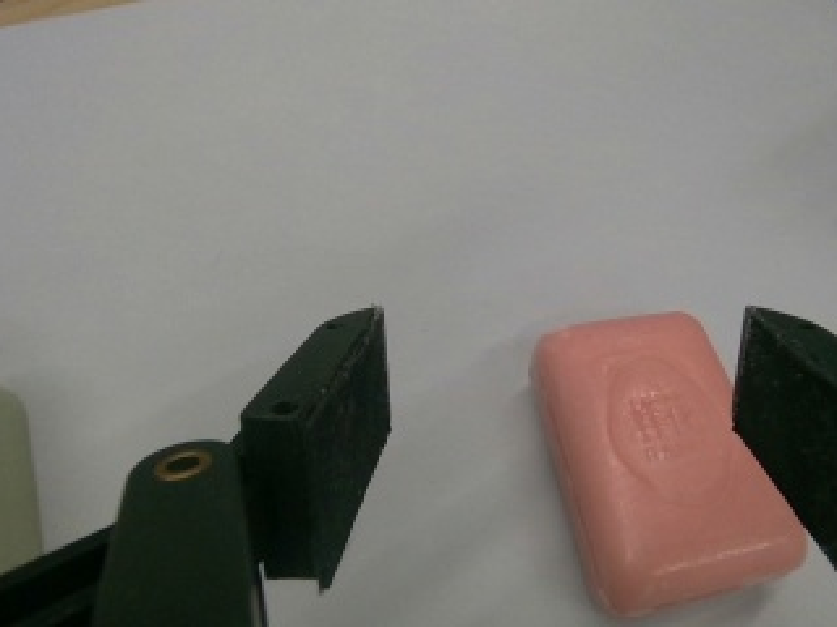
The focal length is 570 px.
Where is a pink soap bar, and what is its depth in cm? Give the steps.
Location: (683, 523)
Edge pixels: (629, 319), (705, 593)
Span in the image = sqrt((705 - 629)^2 + (593 - 319)^2) = 284 px
Physical span ≈ 7.3 cm
Depth = focal length * physical span / span in the image = 570 * 7.3 / 284 = 14.7 cm
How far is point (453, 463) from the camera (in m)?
0.166
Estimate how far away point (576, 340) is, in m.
0.161
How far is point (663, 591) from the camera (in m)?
0.129
